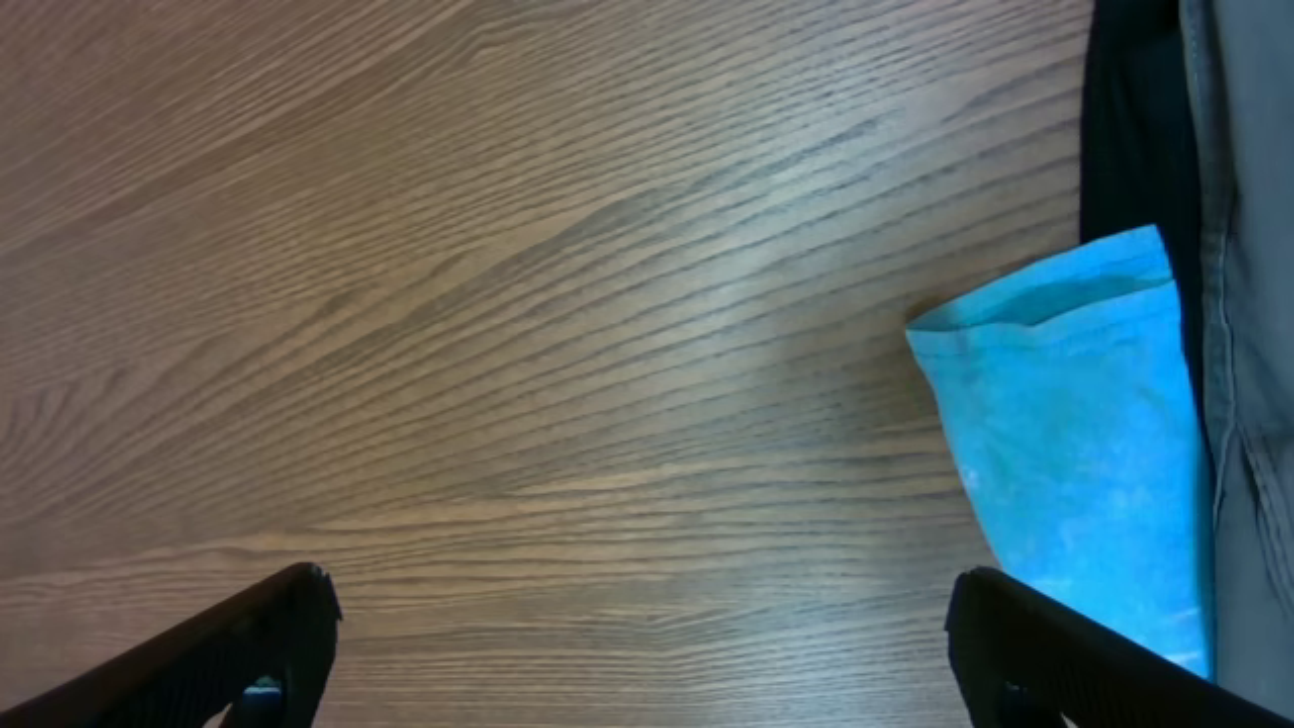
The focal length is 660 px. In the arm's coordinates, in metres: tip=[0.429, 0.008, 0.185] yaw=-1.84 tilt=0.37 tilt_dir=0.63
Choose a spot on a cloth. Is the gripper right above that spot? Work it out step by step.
Cloth: at (1048, 352)
Going straight down, the gripper lands at: (777, 357)
Offset right in the image ~ 0.096 m
Offset up in the image ~ 0.011 m
Image right, in the arm's axes = (cos(yaw), sin(yaw)) = (cos(-1.84), sin(-1.84)) = (-0.266, -0.964)
Image up, in the arm's axes = (-sin(yaw), cos(yaw)) = (0.964, -0.266)
Move = offset right * image right + offset up * image up = 0.096 * (-0.266, -0.964) + 0.011 * (0.964, -0.266) = (-0.015, -0.095) m
Goal = tip + move = (0.429, 0.008) + (-0.015, -0.095) = (0.414, -0.087) m
Distance to move = sqrt((-0.015)**2 + (-0.095)**2) = 0.096 m
Lined up (within 0.02 m)? 0.096 >= 0.02, so no
